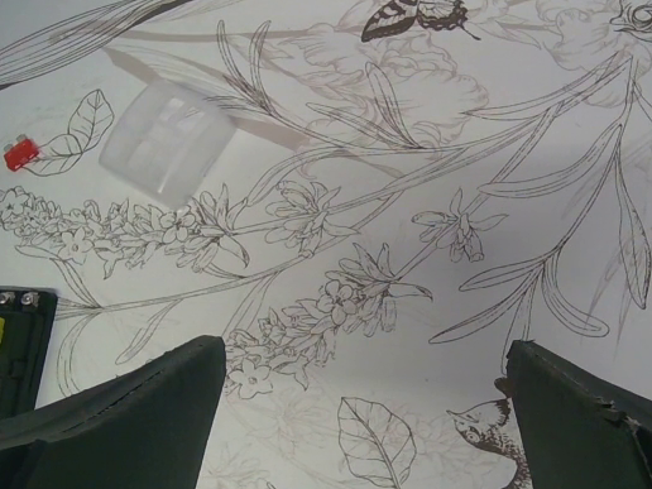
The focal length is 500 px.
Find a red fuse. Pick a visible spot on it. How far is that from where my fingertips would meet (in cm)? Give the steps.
Where the fingertips would meet: pixel (354, 351), depth ≈ 14.9 cm
Red fuse: pixel (19, 154), depth ≈ 29.4 cm
Ahead = object depth - fingertip depth = 29.4 - 14.9 = 14.5 cm
Right of the fingertips ≈ -20.6 cm
Down from the fingertips ≈ -9.9 cm
Total distance = √(ahead² + right² + down²) = √(14.5² + (-20.6)² + (-9.9)²) = 27.1 cm
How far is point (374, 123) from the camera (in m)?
0.270
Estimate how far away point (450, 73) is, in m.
0.271
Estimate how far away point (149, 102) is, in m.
0.291
